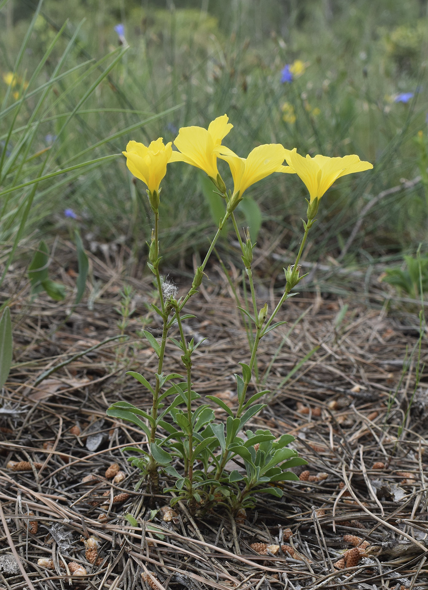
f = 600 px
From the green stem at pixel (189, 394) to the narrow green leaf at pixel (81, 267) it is 170 millimeters.
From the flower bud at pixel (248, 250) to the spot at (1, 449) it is 177 millimeters.
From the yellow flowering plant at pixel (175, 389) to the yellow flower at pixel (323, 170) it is 113 millimeters.
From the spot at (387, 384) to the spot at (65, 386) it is 211 millimeters.
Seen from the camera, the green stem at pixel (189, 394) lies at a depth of 248 millimeters.
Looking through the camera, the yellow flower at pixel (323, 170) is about 234 millimeters away.
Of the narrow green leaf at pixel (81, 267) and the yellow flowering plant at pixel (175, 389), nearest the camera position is the yellow flowering plant.
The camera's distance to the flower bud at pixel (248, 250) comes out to 241 millimeters.
